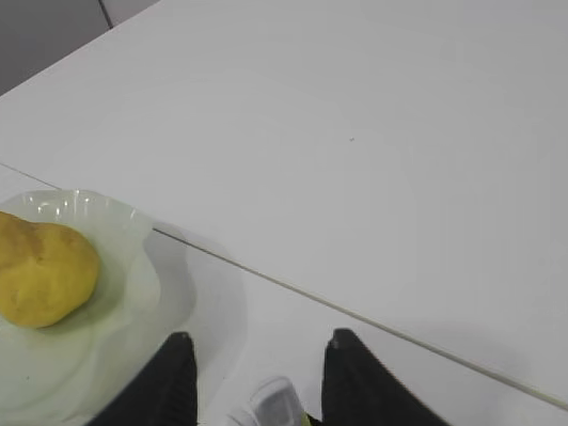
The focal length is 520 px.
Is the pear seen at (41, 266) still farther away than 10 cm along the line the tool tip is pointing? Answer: Yes.
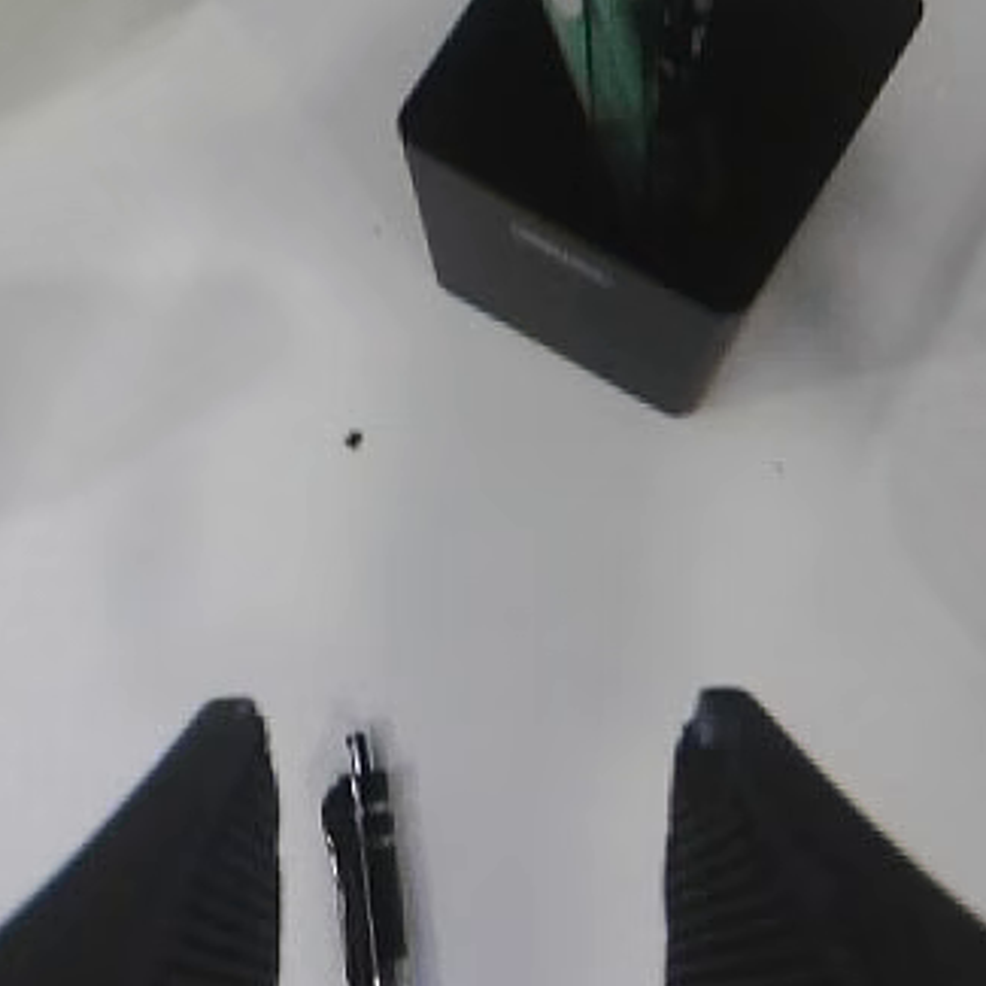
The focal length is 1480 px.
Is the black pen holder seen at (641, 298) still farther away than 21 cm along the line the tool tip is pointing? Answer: No.
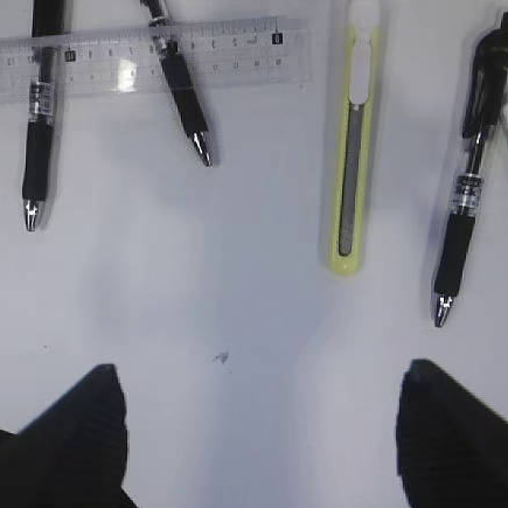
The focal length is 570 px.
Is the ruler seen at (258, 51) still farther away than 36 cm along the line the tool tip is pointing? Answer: No.
